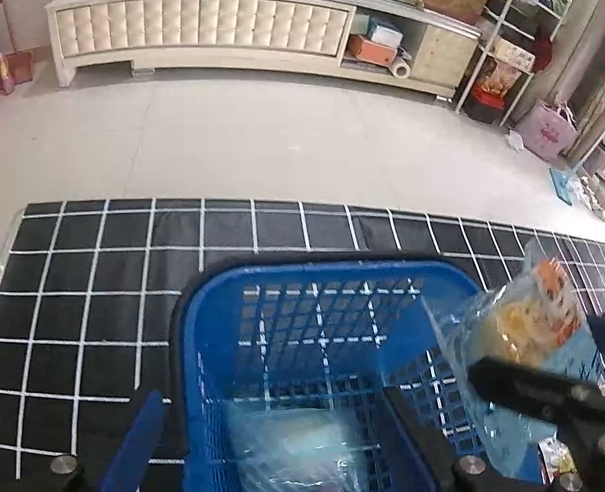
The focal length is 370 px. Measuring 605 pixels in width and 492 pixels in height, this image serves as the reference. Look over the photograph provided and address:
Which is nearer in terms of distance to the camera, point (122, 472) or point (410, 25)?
point (122, 472)

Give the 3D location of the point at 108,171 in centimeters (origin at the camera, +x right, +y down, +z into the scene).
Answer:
(-52.8, -22.0, 90.9)

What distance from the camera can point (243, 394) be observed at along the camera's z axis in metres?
0.250

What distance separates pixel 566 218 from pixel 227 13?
153.7 centimetres

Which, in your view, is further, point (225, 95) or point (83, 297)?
point (225, 95)

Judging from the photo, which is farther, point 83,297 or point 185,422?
point 83,297

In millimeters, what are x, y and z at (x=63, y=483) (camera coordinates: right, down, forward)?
(-50, 49, 54)

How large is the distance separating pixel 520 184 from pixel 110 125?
152.6 cm

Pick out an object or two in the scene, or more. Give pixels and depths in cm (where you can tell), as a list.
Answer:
- white cabinet [230, 27]: 113.5 cm
- black grid-patterned table [79, 310]: 25.7 cm
- blue mesh basket [320, 274]
- light-blue snack packet [296, 449]: 20.8 cm

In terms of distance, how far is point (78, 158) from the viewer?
920 mm

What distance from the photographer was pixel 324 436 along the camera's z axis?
0.217m

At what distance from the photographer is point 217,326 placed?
0.591ft

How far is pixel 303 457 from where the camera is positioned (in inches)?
8.12

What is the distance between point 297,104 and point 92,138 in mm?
698

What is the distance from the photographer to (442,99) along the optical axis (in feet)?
5.125

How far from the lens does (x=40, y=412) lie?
0.201 meters

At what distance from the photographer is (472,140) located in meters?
1.405

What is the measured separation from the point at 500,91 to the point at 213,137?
1.291 metres
